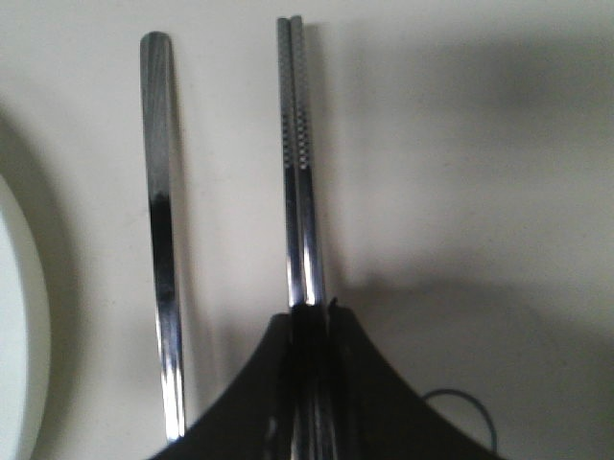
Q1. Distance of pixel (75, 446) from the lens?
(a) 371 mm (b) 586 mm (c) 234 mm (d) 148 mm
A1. (d)

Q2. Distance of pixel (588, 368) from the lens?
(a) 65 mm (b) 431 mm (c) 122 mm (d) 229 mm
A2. (c)

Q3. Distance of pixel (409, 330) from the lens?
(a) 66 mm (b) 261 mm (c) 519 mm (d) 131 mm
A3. (d)

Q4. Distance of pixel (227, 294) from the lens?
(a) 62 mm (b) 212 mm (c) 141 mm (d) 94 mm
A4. (c)

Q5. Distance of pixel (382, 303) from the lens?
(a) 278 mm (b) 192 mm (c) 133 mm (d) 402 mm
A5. (c)

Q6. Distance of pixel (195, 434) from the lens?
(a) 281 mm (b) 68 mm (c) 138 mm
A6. (b)

